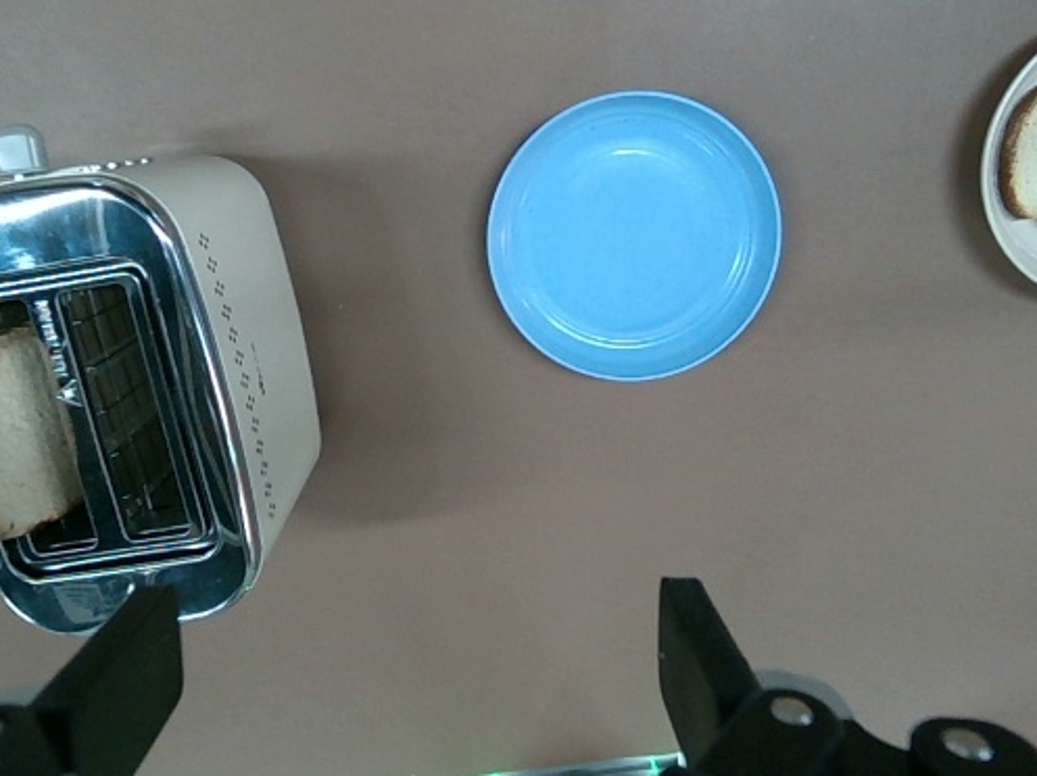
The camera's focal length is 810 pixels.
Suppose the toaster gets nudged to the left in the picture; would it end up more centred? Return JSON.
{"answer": "no"}
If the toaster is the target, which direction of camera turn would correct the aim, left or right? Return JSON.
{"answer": "left"}
